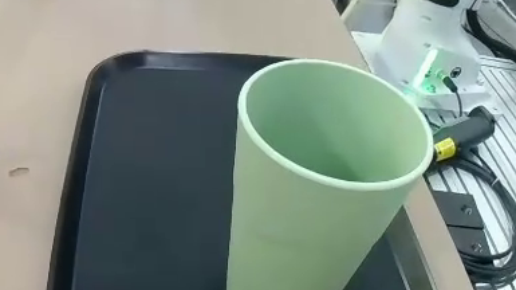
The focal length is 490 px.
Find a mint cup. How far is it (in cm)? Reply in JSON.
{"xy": [318, 200], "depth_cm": 19.0}
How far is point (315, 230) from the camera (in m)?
0.202
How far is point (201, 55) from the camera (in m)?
0.506
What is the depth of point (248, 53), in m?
0.558
